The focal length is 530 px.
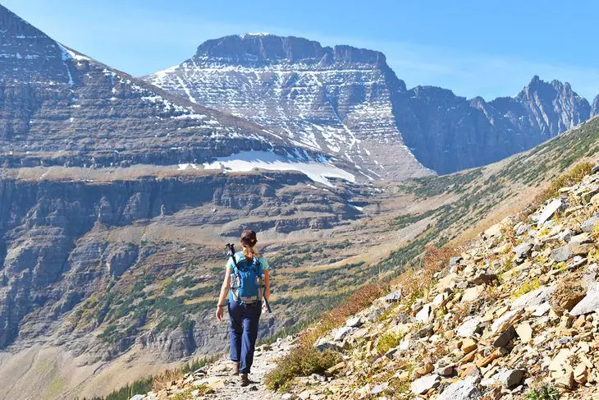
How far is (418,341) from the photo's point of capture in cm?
1022

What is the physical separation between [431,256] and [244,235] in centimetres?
682

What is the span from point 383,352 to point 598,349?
15.9 feet

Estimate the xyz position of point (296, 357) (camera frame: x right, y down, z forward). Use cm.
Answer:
(-7, 362, 1223)

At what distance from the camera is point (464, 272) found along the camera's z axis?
1247cm

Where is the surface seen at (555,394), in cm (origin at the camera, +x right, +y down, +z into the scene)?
(304, 232, 634)

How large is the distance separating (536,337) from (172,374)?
1103cm

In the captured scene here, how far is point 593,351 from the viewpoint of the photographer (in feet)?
21.9

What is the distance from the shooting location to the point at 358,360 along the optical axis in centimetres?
1148

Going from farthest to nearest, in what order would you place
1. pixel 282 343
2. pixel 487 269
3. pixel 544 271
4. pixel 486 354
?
pixel 282 343
pixel 487 269
pixel 544 271
pixel 486 354

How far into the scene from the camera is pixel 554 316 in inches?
312

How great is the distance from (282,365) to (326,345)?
1323 mm

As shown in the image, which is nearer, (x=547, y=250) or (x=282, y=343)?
(x=547, y=250)

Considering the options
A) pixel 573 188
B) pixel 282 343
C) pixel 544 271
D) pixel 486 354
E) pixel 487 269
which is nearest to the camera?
pixel 486 354

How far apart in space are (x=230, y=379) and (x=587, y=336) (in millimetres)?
8646

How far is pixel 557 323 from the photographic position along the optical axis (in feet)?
25.6

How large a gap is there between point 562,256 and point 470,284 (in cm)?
201

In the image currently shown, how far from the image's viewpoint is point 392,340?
36.1 feet

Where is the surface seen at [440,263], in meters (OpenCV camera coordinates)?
(3.91, 1.75, 14.78)

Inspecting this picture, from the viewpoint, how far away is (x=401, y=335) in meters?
11.1

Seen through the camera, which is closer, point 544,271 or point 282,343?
point 544,271

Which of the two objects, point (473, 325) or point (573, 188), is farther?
point (573, 188)

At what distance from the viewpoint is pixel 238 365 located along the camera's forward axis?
13.0 m
